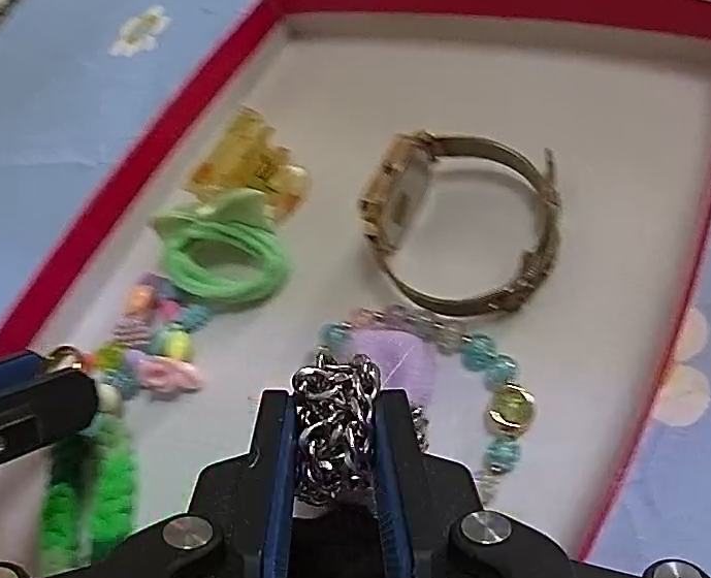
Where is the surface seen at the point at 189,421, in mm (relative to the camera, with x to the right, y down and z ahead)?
(-53, 43, 198)

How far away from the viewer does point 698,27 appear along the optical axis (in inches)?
6.99

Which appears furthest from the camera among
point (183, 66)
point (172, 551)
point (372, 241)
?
point (183, 66)

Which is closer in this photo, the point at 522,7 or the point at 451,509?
the point at 451,509

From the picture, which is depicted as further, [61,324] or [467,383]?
[61,324]

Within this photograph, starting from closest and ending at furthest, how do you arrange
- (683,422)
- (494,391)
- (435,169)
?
(683,422) < (494,391) < (435,169)

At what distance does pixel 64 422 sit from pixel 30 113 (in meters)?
0.287

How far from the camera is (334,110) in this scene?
0.815 feet

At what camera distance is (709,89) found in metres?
0.180

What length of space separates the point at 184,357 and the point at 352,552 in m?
0.097

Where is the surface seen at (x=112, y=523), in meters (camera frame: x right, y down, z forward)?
(-0.072, 0.072, 0.174)

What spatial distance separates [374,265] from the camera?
0.201m

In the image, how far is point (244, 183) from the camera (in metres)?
0.219

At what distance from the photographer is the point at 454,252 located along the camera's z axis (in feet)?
0.629

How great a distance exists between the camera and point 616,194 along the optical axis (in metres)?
0.178

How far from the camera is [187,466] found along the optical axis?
0.617 feet

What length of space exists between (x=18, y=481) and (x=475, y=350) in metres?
0.174

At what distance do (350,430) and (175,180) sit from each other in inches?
6.95

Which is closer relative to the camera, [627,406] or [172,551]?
[172,551]

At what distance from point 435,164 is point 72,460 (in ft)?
0.521

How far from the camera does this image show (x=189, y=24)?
336mm

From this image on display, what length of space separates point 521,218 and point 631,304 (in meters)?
0.045

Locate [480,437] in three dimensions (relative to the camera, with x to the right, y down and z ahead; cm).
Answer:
(3.2, 3.8, 15.8)
